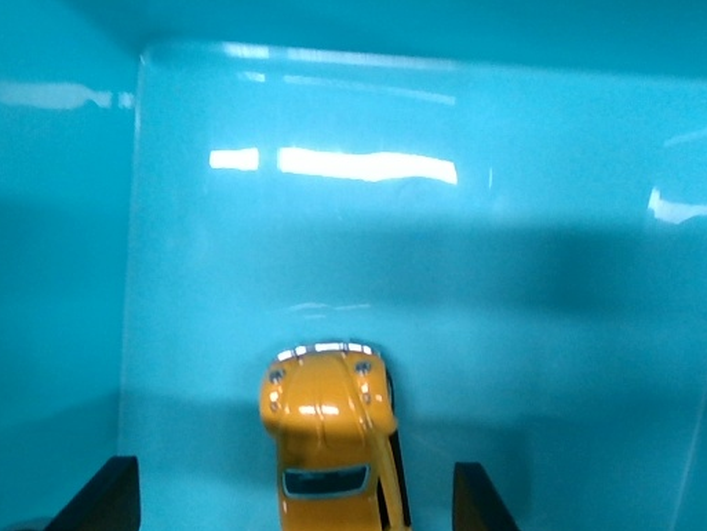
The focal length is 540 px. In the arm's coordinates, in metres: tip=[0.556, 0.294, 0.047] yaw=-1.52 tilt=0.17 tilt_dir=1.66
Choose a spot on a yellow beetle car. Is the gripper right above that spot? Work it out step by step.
Yellow beetle car: pixel (324, 397)
Spot straight below the gripper: (309, 469)
Gap right in the image ≈ 0.004 m
Gap up in the image ≈ 0.023 m
Image right, in the arm's axes = (cos(yaw), sin(yaw)) = (cos(-1.52), sin(-1.52)) = (0.051, -0.999)
Image up, in the arm's axes = (-sin(yaw), cos(yaw)) = (0.999, 0.051)
Move = gap right · image right + gap up · image up = 0.004 · (0.051, -0.999) + 0.023 · (0.999, 0.051) = (0.023, -0.003) m
Target = tip + move = (0.556, 0.294) + (0.023, -0.003) = (0.579, 0.291) m
Length of the move = √(0.023² + (-0.003)²) = 0.023 m
Lined up (within 0.02 m)? 0.023 ≥ 0.02, so no
